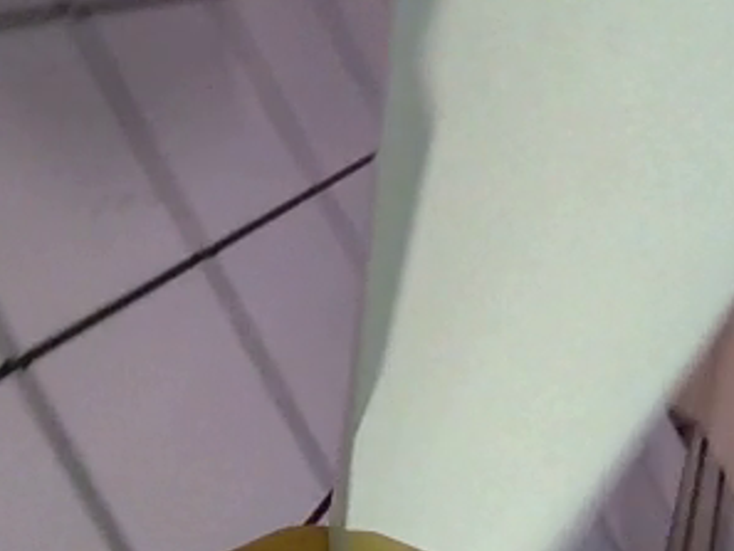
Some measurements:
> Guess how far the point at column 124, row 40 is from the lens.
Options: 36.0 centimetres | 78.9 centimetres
36.0 centimetres
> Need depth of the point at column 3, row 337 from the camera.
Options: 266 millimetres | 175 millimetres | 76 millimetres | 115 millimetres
266 millimetres
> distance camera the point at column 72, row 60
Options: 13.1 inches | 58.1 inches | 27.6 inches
13.1 inches
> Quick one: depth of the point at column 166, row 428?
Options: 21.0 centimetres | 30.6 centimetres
30.6 centimetres
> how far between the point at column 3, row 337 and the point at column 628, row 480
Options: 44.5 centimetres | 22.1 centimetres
44.5 centimetres
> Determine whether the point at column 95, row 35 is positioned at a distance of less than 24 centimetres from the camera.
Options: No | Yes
No
